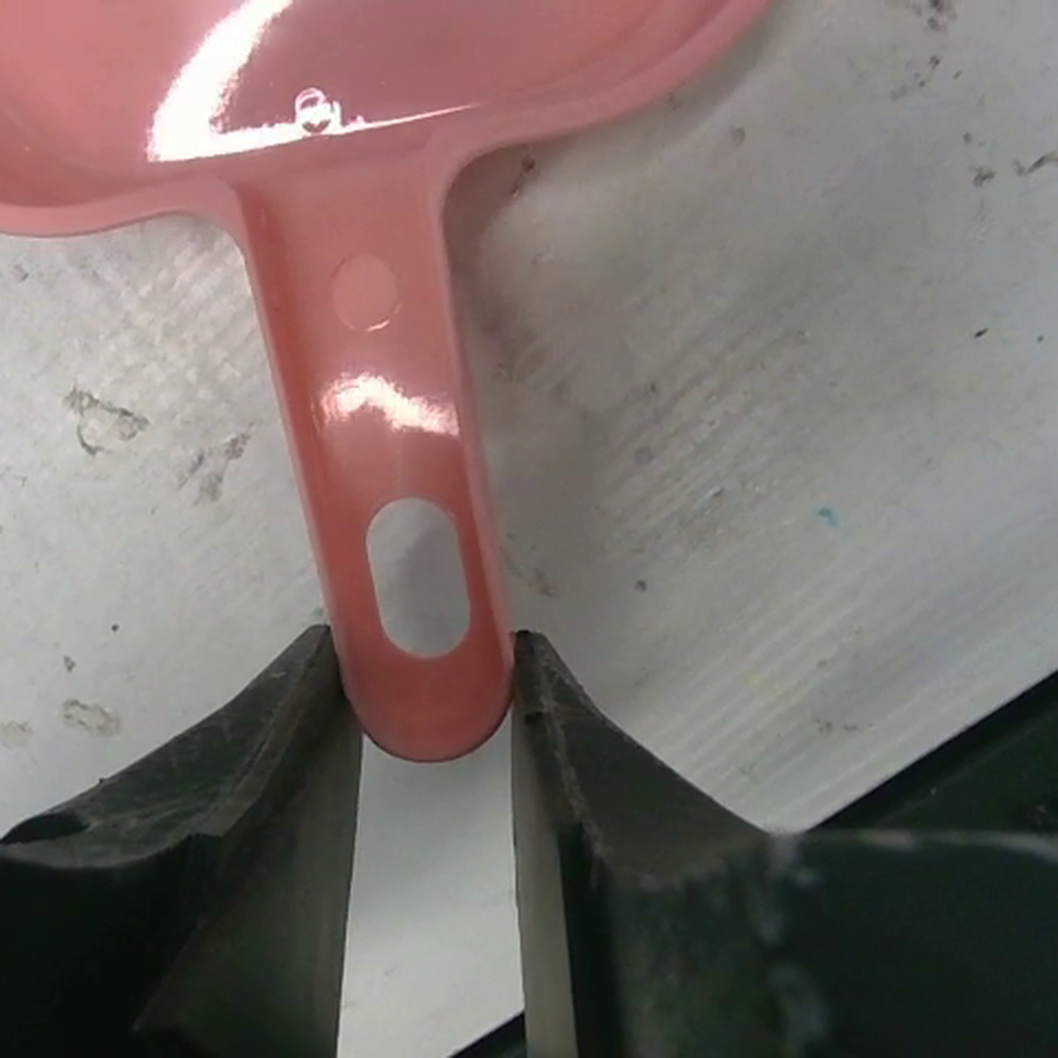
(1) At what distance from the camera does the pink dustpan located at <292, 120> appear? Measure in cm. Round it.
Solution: Maybe 15 centimetres.
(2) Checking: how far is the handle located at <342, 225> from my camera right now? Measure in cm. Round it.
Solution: Looks like 12 centimetres.
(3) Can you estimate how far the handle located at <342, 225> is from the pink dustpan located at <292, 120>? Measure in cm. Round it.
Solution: Just about 4 centimetres.
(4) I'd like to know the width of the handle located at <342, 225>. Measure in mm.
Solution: Something like 25 millimetres.
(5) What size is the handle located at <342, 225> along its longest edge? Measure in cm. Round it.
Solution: Best guess, 8 centimetres.
